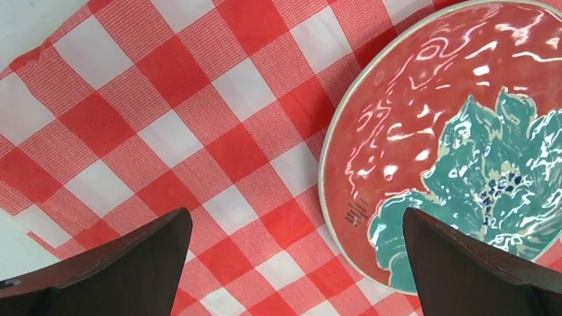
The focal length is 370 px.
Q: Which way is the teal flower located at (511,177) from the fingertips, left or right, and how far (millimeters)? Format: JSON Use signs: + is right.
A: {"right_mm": 165}
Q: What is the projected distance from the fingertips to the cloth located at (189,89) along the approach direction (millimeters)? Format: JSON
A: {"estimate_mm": 99}
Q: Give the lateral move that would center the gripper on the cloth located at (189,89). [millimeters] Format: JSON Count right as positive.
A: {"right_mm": -66}
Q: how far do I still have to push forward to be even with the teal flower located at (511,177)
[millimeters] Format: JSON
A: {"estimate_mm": 93}
